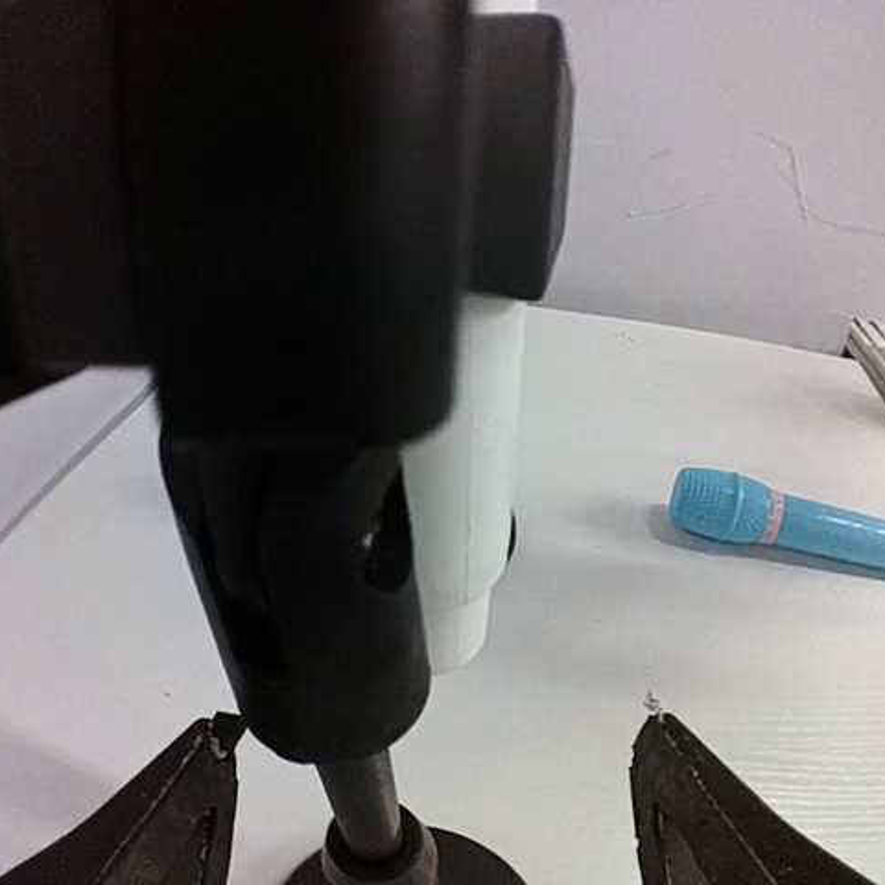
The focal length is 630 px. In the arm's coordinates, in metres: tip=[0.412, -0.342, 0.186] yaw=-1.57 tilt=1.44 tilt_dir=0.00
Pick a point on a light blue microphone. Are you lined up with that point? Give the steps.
Light blue microphone: at (718, 506)
Spot straight below the gripper: (435, 820)
Offset right in the image: about 0.173 m
Offset up in the image: about 0.230 m
Image right, in the arm's axes = (cos(yaw), sin(yaw)) = (cos(-1.57), sin(-1.57)) = (0.001, -1.000)
Image up, in the arm's axes = (-sin(yaw), cos(yaw)) = (1.000, 0.001)
Move = offset right * image right + offset up * image up = 0.173 * (0.001, -1.000) + 0.230 * (1.000, 0.001) = (0.230, -0.173) m
Target = tip + move = (0.412, -0.342) + (0.230, -0.173) = (0.642, -0.515) m
Distance to move = sqrt(0.230^2 + (-0.173)^2) = 0.288 m
Lined up (within 0.02 m)? 0.288 >= 0.02, so no
